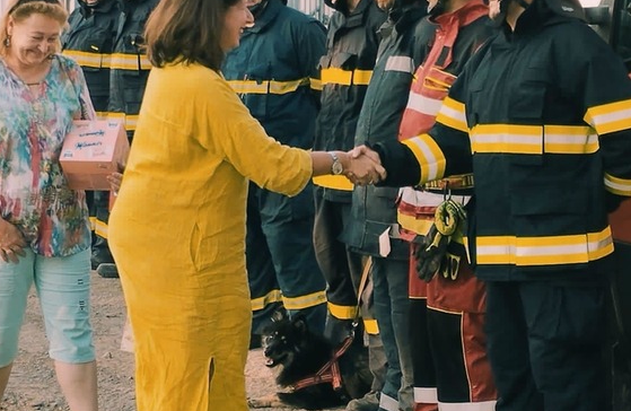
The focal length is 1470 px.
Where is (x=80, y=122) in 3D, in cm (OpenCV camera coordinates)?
(-92, -33, 580)

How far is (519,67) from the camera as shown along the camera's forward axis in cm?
477

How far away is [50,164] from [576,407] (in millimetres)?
2264

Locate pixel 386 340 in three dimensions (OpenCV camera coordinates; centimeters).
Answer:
(29, 56, 610)

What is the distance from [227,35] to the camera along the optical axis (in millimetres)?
4835

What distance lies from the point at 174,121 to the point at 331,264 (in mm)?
2253

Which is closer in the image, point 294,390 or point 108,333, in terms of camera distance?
point 294,390

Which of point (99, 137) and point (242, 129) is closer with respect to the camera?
point (242, 129)

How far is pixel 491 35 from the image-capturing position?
528 cm

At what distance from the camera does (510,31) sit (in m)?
4.87

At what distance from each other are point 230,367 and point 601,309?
1222 mm

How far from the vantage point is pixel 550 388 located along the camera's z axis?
15.6 feet

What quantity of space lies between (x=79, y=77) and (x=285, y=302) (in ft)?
6.05

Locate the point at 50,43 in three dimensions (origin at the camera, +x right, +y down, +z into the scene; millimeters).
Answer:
(-1036, -633, 5742)

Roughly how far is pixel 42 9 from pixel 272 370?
2515mm

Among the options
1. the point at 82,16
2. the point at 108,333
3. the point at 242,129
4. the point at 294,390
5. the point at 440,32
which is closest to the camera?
the point at 242,129

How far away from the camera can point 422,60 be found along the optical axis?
569 centimetres

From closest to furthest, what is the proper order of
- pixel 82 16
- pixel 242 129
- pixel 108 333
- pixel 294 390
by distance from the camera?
1. pixel 242 129
2. pixel 294 390
3. pixel 108 333
4. pixel 82 16

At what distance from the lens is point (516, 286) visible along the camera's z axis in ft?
16.0

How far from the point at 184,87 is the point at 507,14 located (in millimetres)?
1092

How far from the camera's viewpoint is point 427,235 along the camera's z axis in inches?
211

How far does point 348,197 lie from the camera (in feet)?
21.3
